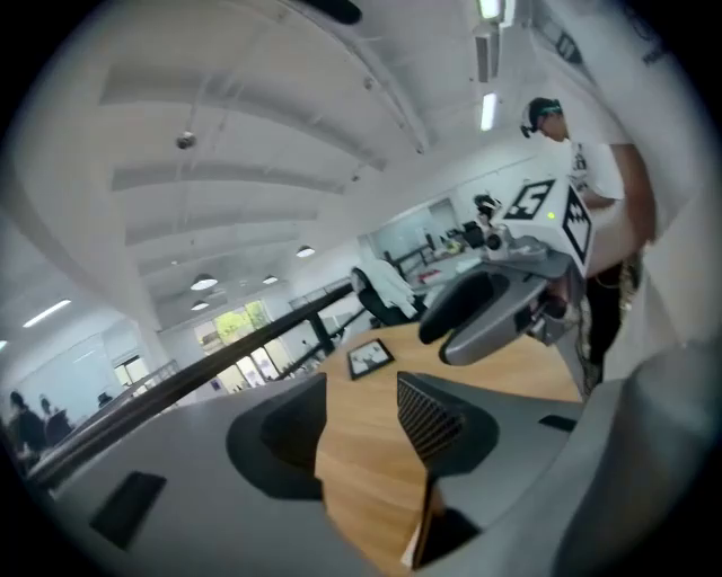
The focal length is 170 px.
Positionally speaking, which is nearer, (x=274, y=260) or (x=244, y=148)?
(x=244, y=148)

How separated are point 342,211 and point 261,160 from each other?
10.450 ft

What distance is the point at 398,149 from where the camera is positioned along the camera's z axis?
3642 mm

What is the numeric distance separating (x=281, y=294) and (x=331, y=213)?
3.396 m

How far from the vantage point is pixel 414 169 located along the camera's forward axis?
154.47 inches

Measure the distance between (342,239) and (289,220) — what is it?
1899mm

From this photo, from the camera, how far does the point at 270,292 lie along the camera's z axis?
570.6 centimetres

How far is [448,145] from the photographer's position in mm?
3165

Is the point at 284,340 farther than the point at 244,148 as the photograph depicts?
Yes

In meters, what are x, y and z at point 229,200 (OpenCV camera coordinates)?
(-2.931, -1.952, 2.932)

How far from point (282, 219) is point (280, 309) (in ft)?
10.105

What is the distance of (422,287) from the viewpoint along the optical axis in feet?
4.466

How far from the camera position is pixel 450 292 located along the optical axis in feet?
0.559

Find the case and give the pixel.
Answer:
(420,544)

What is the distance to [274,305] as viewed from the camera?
222.66 inches

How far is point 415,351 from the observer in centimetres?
53.4

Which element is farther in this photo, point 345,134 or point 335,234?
point 335,234

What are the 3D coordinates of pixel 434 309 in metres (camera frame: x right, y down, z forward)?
(0.076, 0.022, 0.168)
